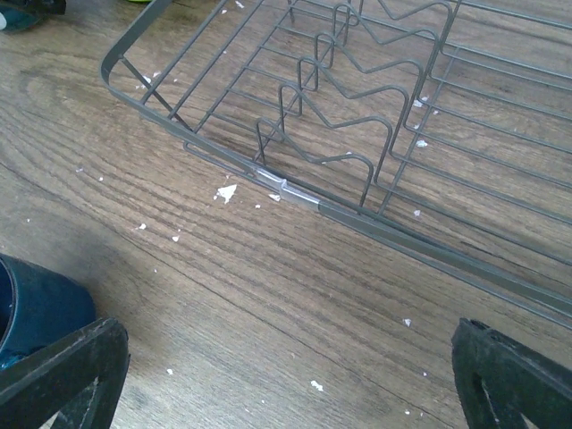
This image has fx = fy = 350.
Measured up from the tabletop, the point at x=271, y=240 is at 0.0 cm.
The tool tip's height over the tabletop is 16.8 cm.
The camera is 26.8 cm above the tabletop.
